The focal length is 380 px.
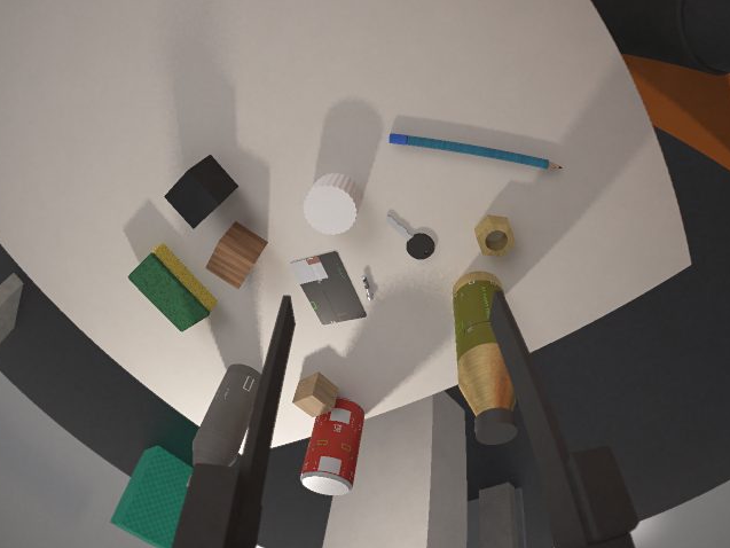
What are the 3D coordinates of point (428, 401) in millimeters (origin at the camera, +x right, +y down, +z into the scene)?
(265, 535, 1530)

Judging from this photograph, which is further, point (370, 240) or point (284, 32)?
point (370, 240)

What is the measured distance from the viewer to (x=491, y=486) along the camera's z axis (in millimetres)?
2204

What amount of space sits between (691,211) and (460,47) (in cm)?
132.1

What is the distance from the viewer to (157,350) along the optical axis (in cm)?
50.9

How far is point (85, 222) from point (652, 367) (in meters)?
2.078

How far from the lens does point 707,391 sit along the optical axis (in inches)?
58.93

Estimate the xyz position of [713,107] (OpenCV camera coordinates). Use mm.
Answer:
(440, -209, 307)

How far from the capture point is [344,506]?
136.8cm

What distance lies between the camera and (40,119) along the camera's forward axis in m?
0.311

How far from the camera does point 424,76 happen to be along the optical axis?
0.265 meters

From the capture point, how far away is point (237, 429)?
422 mm

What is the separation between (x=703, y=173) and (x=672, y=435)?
5.912ft

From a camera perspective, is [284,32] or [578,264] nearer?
[284,32]

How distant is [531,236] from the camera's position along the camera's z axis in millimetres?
330

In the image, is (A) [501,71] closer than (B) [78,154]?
Yes

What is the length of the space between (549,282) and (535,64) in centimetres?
20.9

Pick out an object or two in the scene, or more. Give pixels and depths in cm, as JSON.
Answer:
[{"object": "cube", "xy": [236, 255], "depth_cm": 33.7}, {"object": "card", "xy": [328, 288], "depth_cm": 39.4}, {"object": "pencil", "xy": [471, 150], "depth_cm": 28.7}, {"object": "cap", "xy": [332, 203], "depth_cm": 30.6}, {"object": "key", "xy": [414, 241], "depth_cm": 34.6}, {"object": "bottle", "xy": [483, 359], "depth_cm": 27.0}]
